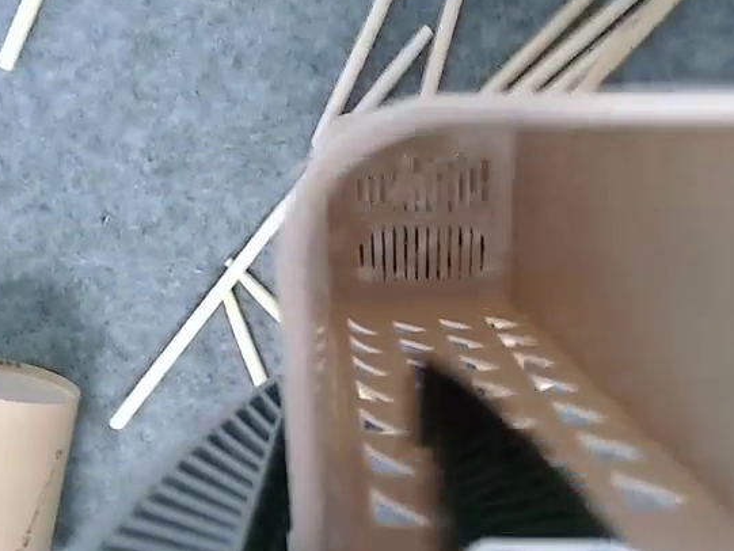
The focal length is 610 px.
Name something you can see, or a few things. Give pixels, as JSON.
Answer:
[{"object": "beige slotted basket", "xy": [643, 273]}]

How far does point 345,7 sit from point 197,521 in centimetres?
20.0

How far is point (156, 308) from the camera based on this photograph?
0.811ft

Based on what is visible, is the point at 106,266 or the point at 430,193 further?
the point at 106,266

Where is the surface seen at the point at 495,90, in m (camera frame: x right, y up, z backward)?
(0.049, 0.070, -0.233)

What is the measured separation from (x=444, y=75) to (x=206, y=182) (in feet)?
0.329

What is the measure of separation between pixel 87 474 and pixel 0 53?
0.171 metres

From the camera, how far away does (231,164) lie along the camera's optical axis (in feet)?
0.790

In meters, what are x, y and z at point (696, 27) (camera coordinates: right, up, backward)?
(0.121, 0.091, -0.228)

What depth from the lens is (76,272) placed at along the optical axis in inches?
9.75

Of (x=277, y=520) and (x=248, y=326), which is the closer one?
(x=277, y=520)

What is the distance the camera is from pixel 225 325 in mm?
246

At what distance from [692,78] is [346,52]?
129 mm

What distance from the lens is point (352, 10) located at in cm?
23.3

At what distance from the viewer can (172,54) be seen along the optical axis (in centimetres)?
23.8

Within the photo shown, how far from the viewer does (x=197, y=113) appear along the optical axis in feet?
0.785

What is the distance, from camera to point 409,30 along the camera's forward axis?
233 millimetres

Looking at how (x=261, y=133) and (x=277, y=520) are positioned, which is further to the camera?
(x=261, y=133)
